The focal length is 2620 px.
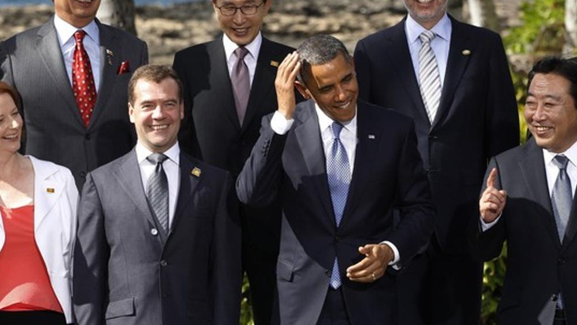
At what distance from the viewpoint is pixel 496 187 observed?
13103 mm

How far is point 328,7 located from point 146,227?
5095 cm

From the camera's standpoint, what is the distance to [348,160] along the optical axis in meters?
12.9

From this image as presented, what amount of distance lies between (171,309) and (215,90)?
2.35 m

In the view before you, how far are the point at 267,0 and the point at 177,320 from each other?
2954 millimetres

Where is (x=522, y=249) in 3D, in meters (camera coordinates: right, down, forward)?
(1.15, 0.43, 12.90)

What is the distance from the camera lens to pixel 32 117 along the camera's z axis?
1426 centimetres

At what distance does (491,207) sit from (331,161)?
0.85m

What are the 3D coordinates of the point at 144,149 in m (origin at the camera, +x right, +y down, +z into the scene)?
(-0.71, -0.06, 12.92)

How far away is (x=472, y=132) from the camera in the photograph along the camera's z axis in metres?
14.3

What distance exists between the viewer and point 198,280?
12.8 meters

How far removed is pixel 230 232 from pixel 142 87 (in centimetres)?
83

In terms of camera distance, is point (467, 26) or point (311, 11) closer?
point (467, 26)

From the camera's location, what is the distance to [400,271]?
12880mm

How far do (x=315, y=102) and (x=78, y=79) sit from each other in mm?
1917

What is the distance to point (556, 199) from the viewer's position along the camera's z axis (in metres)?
12.9

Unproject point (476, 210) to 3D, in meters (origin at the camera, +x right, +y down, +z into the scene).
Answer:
(0.98, 0.25, 13.65)

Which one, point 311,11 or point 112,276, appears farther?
point 311,11

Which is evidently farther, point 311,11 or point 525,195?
point 311,11

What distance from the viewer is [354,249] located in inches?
500

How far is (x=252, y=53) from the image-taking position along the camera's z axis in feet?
48.7
